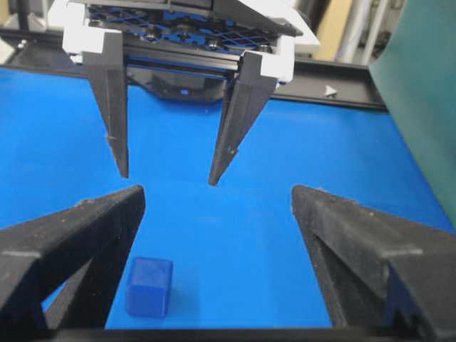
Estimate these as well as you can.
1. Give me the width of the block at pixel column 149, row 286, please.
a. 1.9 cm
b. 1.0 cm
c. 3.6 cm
c
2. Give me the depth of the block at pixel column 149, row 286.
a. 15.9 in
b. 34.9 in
a
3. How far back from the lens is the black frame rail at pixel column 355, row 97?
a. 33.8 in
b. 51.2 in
a
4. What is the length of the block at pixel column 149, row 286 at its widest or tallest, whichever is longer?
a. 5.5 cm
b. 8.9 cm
a
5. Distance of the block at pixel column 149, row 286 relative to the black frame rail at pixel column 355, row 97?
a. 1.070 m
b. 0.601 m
b
